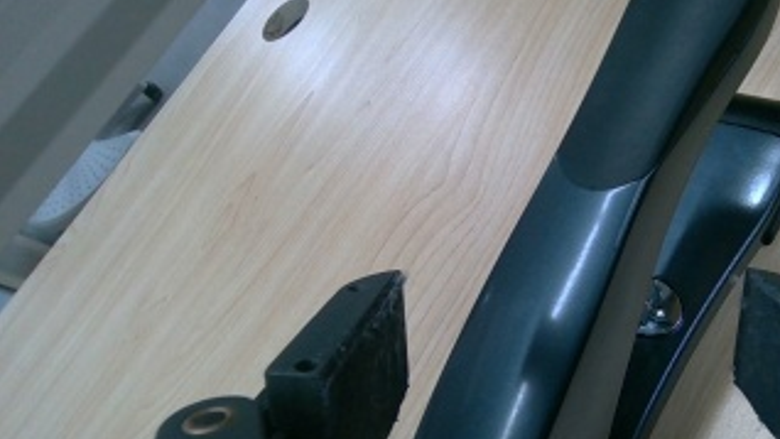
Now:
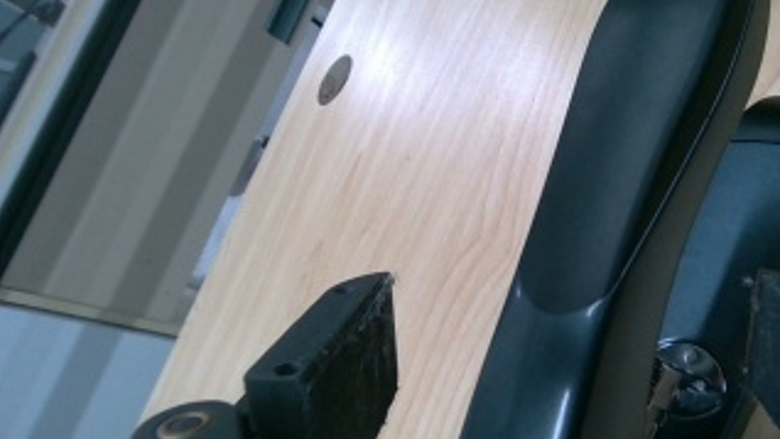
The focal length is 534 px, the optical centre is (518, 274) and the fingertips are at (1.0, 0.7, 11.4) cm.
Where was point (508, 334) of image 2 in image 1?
[541, 210]
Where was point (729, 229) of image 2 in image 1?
[695, 191]
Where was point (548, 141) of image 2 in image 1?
[523, 103]
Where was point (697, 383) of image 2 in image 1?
[656, 314]
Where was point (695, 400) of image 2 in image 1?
[650, 328]
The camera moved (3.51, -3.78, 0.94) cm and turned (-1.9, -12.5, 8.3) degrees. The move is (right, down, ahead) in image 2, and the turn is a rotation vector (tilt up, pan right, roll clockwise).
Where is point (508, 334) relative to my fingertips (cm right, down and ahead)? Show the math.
In image 1: (541, 210)
Lens distortion: small
With the camera's turn undone = (541, 210) rotated by (1.9, 12.5, -8.3) degrees = (649, 178)
Shift in y = 178 - 334 = -156 px
Pixels from centre = 178 - 274 = -96 px
Depth = (focal length * move down - pixels from centre * move ahead) / shift = (534 * (-3.78) - (-96) * 0.94) / (-156) = (-2018.52 - (-90.24)) / (-156) = -1928.28 / (-156) = 12.4 cm
Right of the camera = (x - centre x) * depth / focal length = (508 - 518) * 12.4 / 534 = -0.2 cm
Down from the camera = (y - centre y) * depth / focal length = (334 - 274) * 12.4 / 534 = 1.4 cm
Offset = (right, down, depth) - fingertips = (-0.2, 1.4, 12.4) - (1.0, 0.7, 11.4) = (-1.2, 0.7, 1.0) cm
Is that point where the fingertips would close? maybe
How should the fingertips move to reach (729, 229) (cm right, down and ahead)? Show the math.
In image 1: (695, 191)
Lens distortion: small
With the camera's turn undone = (695, 191) rotated by (1.9, 12.5, -8.3) degrees = (821, 127)
Shift in y = 127 - 229 = -102 px
Pixels from centre = 127 - 274 = -147 px
Depth = (focal length * move down - pixels from centre * move ahead) / shift = (534 * (-3.78) - (-147) * 0.94) / (-102) = (-2018.52 - (-138.18)) / (-102) = -1880.34 / (-102) = 18.4 cm
Right of the camera = (x - centre x) * depth / focal length = (729 - 518) * 18.4 / 534 = 7.3 cm
Down from the camera = (y - centre y) * depth / focal length = (229 - 274) * 18.4 / 534 = -1.6 cm
Offset = (right, down, depth) - fingertips = (7.3, -1.6, 18.4) - (1.0, 0.7, 11.4) = (6.3, -2.3, 7.0) cm
Is that point where the fingertips would close? no
